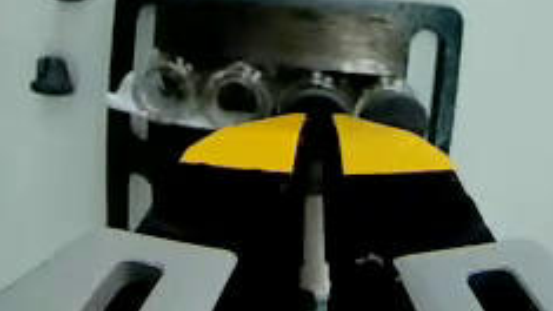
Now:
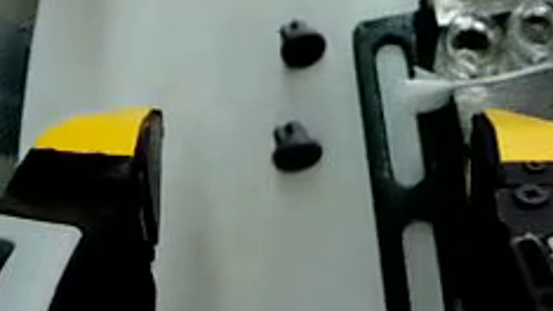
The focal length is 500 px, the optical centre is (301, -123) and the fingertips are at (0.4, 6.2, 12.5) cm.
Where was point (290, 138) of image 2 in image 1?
[43, 76]
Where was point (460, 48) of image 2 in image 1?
[158, 81]
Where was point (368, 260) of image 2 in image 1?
[95, 185]
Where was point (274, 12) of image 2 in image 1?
out of view
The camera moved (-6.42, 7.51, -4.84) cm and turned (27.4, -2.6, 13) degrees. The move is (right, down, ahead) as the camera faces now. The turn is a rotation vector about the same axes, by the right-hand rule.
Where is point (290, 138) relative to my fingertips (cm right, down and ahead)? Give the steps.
In image 1: (43, 76)
Lens distortion: too large to triangulate
Estimated depth ~ 16.2 cm
Right of the camera ~ -0.4 cm
Down from the camera ~ 9.3 cm
From the fingertips = (right, down, depth) - fingertips = (-0.4, 9.3, 16.2) - (0.4, 6.2, 12.5) = (-0.8, 3.1, 3.7) cm
Would closing now pinch that exact spot? no
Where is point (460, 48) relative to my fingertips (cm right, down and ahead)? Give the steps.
In image 1: (158, 81)
Lens distortion: large, but it mostly cancels out here
With the camera's turn undone = (158, 81) rotated by (-27.4, 2.6, -13) degrees = (230, 500)
Disparity in y = 500 - 48 = 452 px
Pixels from centre = 500 - (-123) = 623 px
Depth = (focal length * move down - pixels from centre * move ahead) / disparity = (500 * 7.51 - 623 * (-4.84)) / 452 = (3755 - (-3015.32)) / 452 = 6770.32 / 452 = 15.0 cm
Right of the camera ~ 5.1 cm
Down from the camera ~ 5.5 cm
From the fingertips = (right, down, depth) - fingertips = (5.1, 5.5, 15.0) - (0.4, 6.2, 12.5) = (4.7, -0.7, 2.5) cm
Would closing now pinch that exact spot? no
